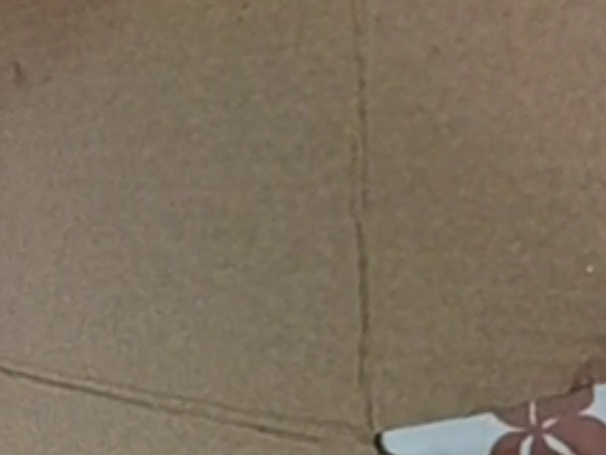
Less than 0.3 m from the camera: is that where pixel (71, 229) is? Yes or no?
yes
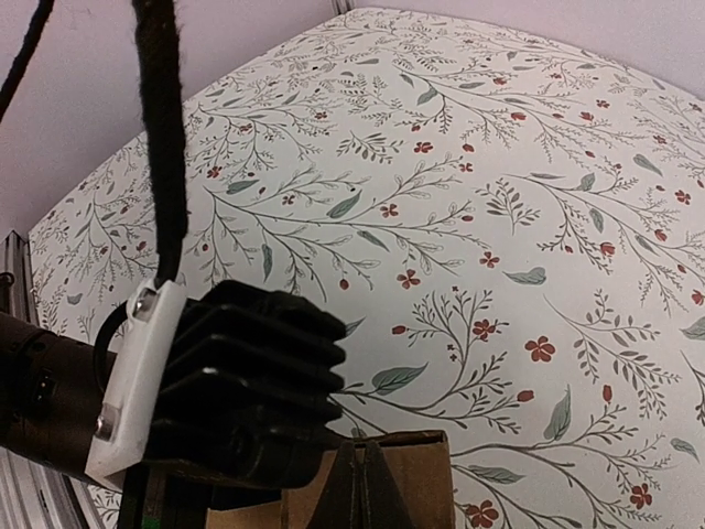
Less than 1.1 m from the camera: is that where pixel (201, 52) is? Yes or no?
yes
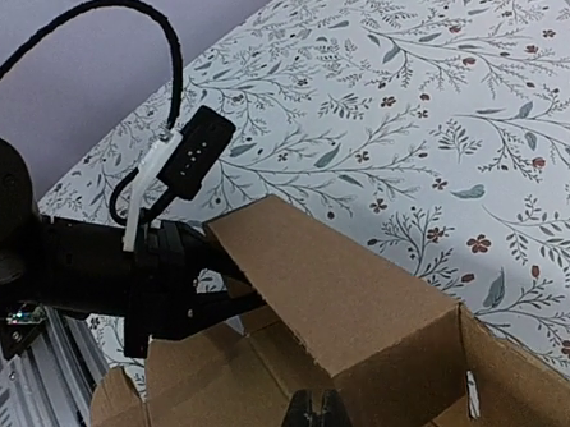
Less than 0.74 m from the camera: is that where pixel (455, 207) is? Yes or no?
yes
